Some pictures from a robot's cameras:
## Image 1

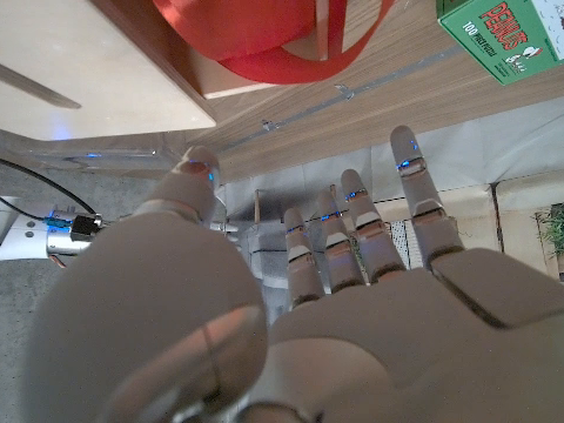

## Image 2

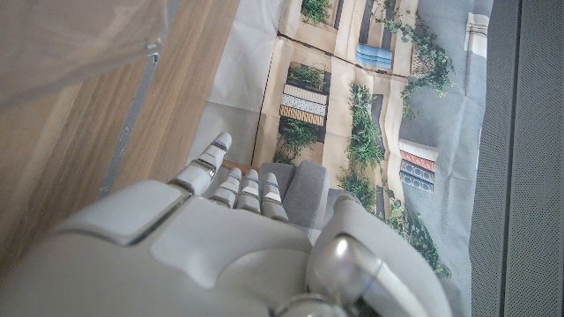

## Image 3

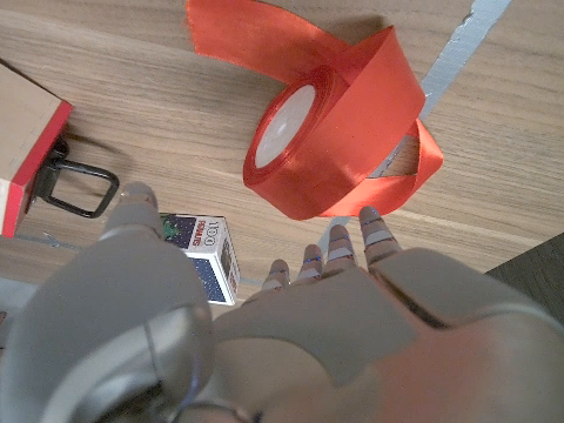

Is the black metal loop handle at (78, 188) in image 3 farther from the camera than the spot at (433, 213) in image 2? No
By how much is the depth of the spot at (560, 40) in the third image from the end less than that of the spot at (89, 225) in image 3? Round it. 0.18 m
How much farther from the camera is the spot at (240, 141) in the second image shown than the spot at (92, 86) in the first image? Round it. 0.36 m
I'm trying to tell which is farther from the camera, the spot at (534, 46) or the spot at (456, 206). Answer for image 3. The spot at (456, 206)
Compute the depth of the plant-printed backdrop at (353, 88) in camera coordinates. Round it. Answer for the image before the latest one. 0.60 m
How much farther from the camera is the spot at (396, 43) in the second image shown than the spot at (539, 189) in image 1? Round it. 0.22 m
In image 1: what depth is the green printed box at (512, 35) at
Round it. 0.19 m
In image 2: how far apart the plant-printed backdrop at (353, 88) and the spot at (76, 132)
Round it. 0.61 m
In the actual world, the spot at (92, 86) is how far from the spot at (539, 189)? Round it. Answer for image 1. 0.63 m
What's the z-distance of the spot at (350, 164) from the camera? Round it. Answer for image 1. 0.70 m
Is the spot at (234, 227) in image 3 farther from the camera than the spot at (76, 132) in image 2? Yes
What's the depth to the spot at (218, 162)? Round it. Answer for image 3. 0.26 m
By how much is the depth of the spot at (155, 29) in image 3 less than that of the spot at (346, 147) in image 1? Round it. 0.48 m
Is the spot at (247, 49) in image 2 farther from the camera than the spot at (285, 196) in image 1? No
